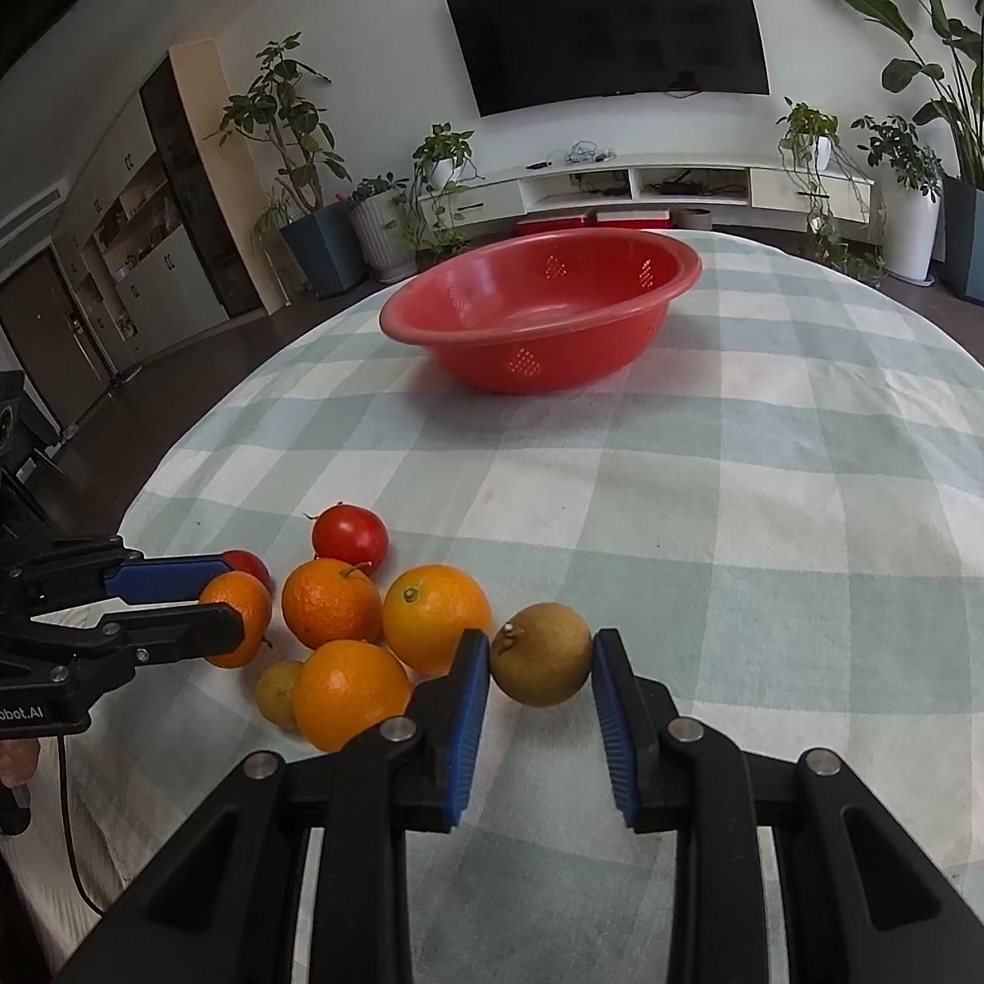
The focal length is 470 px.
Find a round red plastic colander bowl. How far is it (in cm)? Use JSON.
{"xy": [534, 340], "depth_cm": 19.9}
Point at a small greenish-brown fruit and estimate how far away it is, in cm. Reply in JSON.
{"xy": [543, 647], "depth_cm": 11.1}
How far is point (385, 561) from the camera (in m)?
0.194
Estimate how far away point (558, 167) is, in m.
1.585
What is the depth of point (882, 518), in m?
0.152
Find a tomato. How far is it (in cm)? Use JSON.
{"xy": [349, 534], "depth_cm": 17.5}
